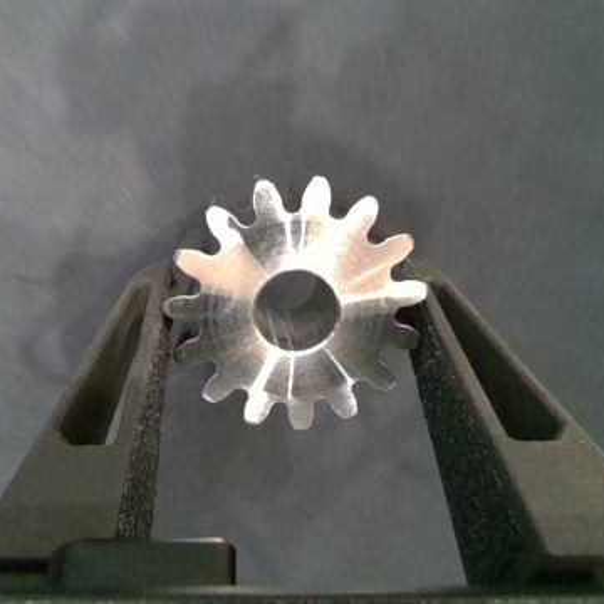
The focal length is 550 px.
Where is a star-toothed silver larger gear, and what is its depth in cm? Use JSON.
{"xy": [296, 366], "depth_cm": 10.9}
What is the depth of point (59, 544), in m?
0.063
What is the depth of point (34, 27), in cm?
14.0
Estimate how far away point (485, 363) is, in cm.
9.2
